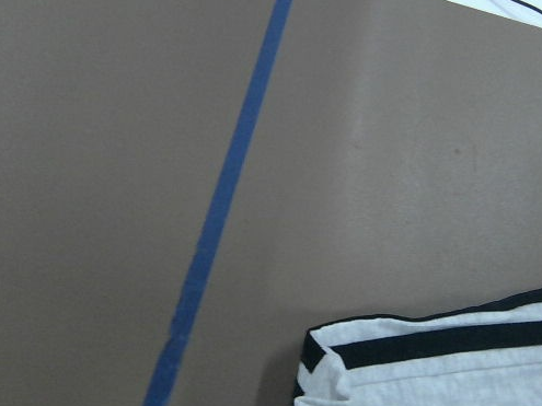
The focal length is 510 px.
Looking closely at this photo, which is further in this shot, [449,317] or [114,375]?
[449,317]

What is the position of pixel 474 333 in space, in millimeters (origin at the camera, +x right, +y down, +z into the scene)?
(98, 63, 240)

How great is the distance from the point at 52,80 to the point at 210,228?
11.9cm

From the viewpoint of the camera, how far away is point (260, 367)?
22.7 centimetres

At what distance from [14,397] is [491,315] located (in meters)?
0.217

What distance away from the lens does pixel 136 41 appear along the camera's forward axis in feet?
0.965

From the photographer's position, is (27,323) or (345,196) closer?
(27,323)

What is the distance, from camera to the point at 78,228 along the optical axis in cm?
24.5

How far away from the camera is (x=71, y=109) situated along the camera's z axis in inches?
10.67

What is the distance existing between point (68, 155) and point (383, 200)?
0.163 metres

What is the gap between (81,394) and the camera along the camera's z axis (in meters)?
0.214

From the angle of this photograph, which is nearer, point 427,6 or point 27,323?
point 27,323

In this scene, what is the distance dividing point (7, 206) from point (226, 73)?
13.2 centimetres

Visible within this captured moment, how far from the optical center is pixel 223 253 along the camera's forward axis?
0.812ft

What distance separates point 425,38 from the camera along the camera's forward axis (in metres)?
0.322

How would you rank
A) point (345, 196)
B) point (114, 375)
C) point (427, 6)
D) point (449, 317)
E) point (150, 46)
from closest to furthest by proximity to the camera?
point (114, 375) < point (449, 317) < point (345, 196) < point (150, 46) < point (427, 6)

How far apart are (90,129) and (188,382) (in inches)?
5.39

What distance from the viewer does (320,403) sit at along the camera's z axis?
19.0 cm

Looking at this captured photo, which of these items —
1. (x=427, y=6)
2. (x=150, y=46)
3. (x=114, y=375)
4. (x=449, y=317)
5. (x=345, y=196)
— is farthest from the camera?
(x=427, y=6)

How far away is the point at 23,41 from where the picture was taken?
11.23 inches

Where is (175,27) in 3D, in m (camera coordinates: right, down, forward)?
(-0.055, -0.102, 0.301)

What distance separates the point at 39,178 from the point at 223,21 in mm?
139

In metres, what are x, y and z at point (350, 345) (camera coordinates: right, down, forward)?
(0.037, 0.066, 0.232)
